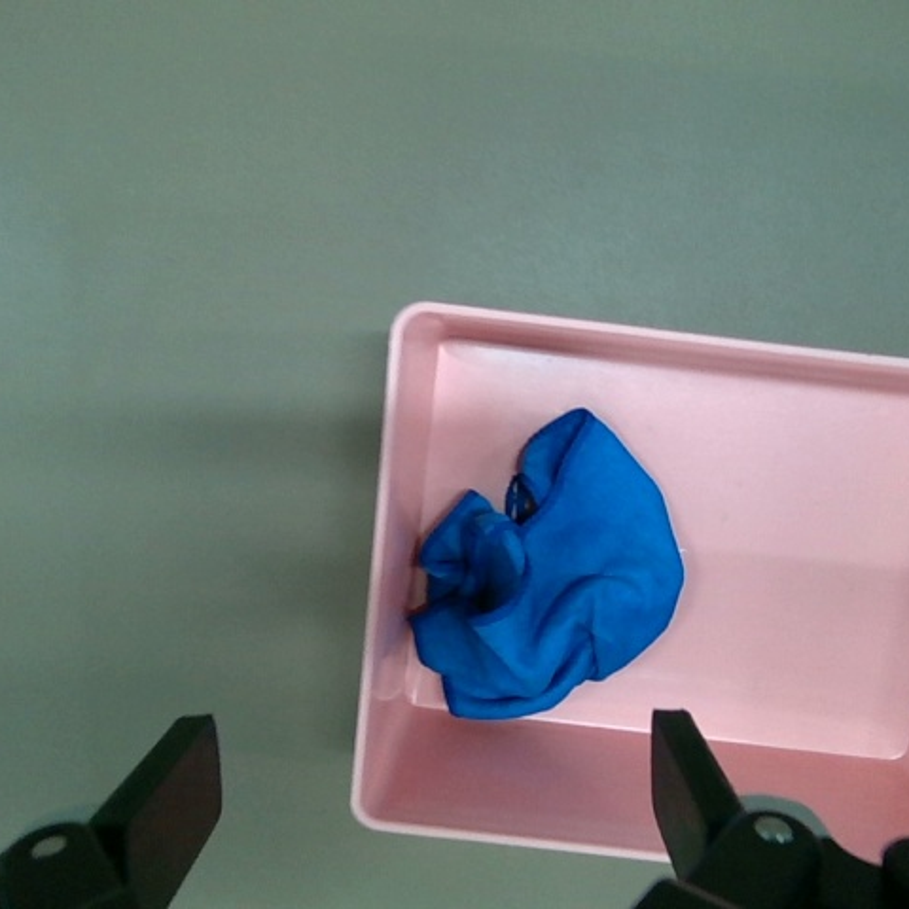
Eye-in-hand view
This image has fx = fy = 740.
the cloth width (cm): 16.0
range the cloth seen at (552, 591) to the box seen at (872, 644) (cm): 19.5
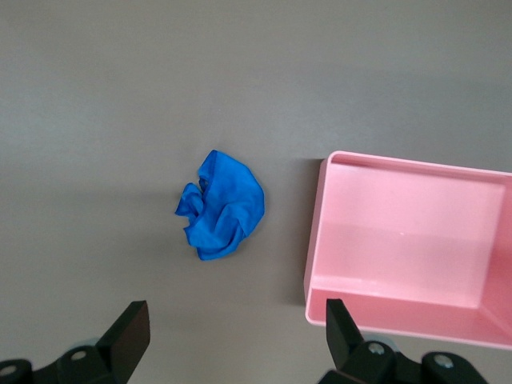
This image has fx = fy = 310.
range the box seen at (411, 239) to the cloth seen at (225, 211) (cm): 31.3
